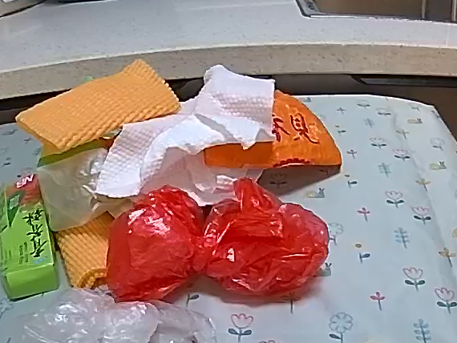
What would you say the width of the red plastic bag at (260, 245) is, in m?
Something like 0.082 m.

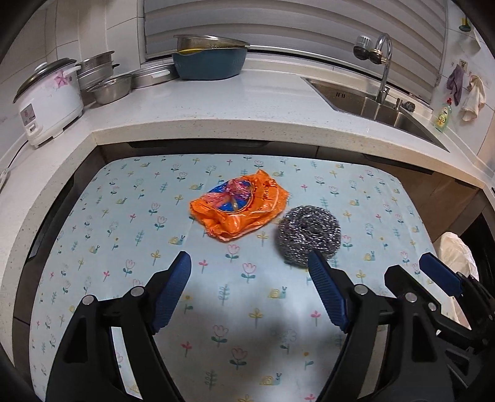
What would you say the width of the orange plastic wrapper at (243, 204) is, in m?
Something like 0.110 m.

